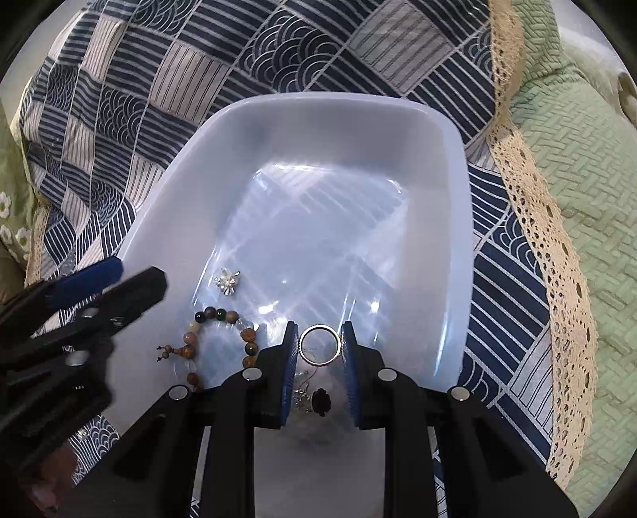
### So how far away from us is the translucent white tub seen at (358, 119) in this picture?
The camera is 6.8 inches from the translucent white tub seen at (358, 119).

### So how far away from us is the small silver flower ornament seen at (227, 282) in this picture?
The camera is 7.3 inches from the small silver flower ornament seen at (227, 282).

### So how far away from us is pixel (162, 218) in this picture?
The camera is 6.1 inches from pixel (162, 218).

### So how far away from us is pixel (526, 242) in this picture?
The camera is 5.1 inches from pixel (526, 242).

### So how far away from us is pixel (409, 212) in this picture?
The camera is 7.3 inches from pixel (409, 212).

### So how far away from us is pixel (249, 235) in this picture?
The camera is 8.0 inches from pixel (249, 235).

